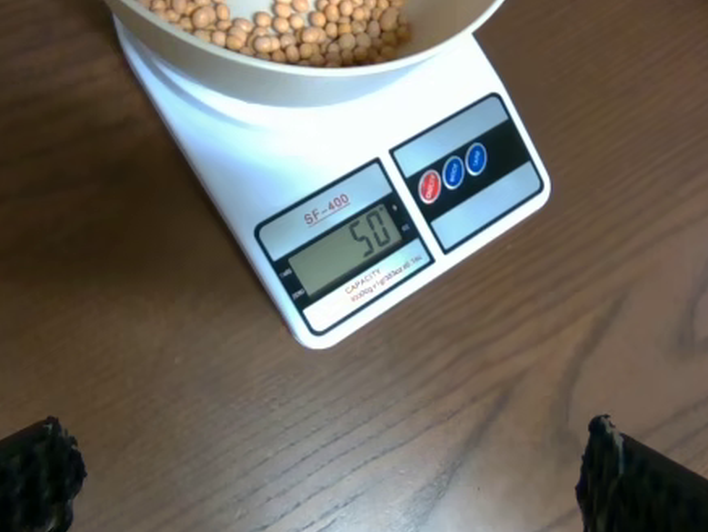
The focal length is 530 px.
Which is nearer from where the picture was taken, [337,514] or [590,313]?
[337,514]

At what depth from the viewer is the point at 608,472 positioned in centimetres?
8.9

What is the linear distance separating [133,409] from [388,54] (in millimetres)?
179

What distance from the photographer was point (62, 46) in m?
0.22

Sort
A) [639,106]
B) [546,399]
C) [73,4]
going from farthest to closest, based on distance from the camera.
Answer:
[639,106] → [546,399] → [73,4]

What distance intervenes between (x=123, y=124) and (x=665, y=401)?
308 millimetres

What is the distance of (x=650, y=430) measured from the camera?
11.17 inches

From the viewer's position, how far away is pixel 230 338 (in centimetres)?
22.5

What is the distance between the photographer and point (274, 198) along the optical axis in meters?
0.22

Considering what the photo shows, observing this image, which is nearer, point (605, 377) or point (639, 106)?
point (605, 377)

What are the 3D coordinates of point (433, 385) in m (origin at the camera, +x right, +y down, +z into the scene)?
(0.037, 0.057, 0.251)

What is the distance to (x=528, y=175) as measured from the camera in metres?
0.27

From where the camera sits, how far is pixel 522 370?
267 millimetres

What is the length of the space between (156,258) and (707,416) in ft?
0.99

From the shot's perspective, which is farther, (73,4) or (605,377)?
(605,377)

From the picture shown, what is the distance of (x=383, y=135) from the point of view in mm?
244

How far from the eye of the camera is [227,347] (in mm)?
224

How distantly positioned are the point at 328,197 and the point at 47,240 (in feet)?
0.39

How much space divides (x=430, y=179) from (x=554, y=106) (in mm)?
104

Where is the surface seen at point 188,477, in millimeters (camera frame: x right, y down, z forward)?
(-68, 87, 212)

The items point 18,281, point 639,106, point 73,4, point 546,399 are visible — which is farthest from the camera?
point 639,106

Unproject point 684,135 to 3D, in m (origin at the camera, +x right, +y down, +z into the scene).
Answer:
(0.200, -0.079, 0.326)

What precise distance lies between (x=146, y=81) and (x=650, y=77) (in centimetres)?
29.0
